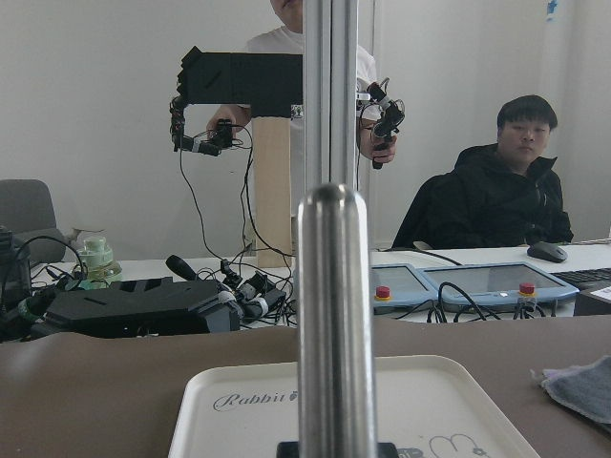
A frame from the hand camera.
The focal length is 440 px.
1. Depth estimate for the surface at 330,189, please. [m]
0.106m
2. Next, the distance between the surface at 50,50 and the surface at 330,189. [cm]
260.4cm
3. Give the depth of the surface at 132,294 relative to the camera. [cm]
69.5cm
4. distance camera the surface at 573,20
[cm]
209.6cm
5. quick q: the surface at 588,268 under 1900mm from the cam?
yes
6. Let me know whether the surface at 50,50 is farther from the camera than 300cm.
no
